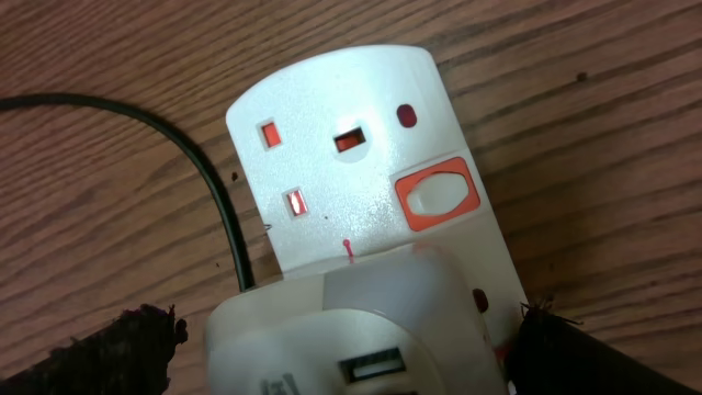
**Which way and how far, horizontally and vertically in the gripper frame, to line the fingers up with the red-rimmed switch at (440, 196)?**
26 mm right, then 30 mm up

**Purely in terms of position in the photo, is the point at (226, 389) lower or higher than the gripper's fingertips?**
lower

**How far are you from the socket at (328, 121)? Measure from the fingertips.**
57 mm

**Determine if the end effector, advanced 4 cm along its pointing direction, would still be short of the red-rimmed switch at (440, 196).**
no

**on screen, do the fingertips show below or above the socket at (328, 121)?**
below

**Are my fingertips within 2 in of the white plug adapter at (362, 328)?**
yes

